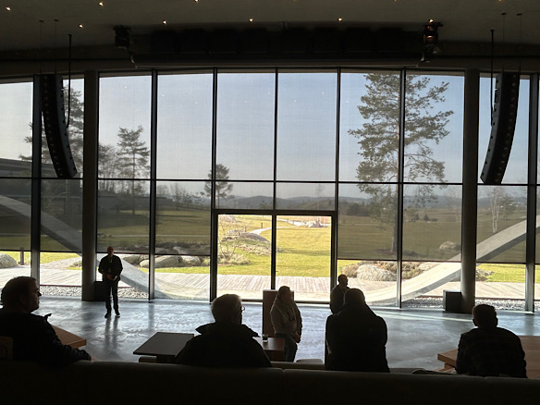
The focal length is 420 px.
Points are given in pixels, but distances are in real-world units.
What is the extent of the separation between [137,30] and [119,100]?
1.94 metres

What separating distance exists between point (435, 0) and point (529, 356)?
604cm

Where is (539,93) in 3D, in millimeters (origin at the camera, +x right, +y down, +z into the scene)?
(6314, -2544, 9774)

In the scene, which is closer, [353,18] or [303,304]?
[353,18]

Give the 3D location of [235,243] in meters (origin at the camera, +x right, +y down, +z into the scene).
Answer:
(-0.84, 1.00, 10.17)

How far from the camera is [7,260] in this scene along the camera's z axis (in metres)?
10.7

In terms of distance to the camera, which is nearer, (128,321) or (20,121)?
(128,321)

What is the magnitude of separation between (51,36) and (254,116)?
489cm

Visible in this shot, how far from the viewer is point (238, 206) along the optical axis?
1011 centimetres

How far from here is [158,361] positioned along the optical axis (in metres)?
3.52

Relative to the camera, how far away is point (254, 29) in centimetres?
880

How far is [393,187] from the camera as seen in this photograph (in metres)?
9.83

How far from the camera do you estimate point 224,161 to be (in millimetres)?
10129

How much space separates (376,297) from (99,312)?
6245 millimetres

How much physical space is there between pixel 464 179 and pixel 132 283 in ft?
27.2

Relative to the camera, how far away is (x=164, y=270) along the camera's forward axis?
33.6 ft

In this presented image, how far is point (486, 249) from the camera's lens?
976 cm

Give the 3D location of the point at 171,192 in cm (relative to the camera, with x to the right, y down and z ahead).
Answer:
(-241, -24, 1027)

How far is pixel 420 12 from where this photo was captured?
26.0ft

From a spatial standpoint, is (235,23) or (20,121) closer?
(235,23)

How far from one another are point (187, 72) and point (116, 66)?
5.44ft
